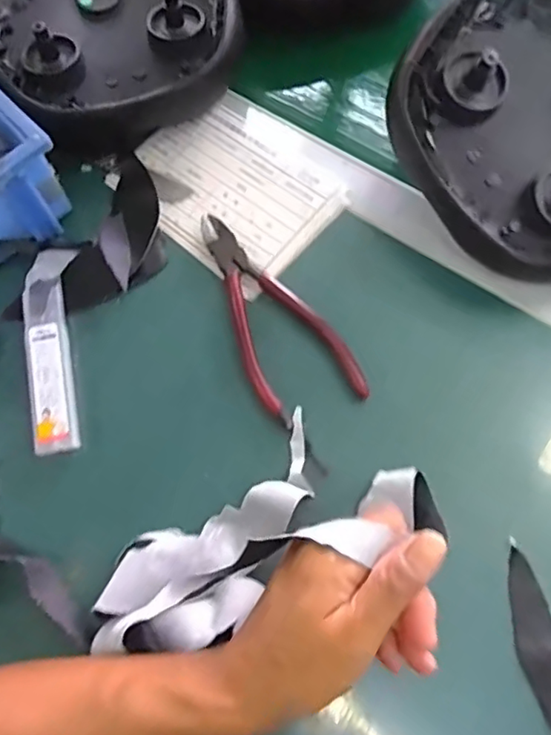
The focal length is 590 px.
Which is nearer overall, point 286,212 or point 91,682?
point 91,682

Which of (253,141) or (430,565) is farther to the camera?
(253,141)

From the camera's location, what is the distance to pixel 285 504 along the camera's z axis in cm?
32.4

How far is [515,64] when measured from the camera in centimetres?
36.4

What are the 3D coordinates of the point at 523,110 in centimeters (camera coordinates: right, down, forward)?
(15.4, -16.0, 36.6)

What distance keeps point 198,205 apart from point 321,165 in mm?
95

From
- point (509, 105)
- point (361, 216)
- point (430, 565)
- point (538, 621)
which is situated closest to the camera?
point (430, 565)

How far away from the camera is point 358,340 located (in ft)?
1.432

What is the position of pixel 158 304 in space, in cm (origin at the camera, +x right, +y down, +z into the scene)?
(-7.9, -4.3, 39.2)

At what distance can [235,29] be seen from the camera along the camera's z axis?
405mm

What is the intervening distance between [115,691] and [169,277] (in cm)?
24.3

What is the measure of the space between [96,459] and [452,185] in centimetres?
27.8

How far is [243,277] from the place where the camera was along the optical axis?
38.7 cm

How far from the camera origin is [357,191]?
41.7 centimetres

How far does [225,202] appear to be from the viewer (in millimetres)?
415

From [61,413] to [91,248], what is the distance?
0.114 metres

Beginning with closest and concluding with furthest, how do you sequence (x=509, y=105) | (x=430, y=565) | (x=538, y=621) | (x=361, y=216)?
1. (x=430, y=565)
2. (x=538, y=621)
3. (x=509, y=105)
4. (x=361, y=216)

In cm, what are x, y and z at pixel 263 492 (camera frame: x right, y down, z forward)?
(-0.7, 6.9, 33.3)

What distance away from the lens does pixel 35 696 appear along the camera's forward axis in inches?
10.72

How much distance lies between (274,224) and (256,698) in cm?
28.6

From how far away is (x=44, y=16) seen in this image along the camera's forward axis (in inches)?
16.63

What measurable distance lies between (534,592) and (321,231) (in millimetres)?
255
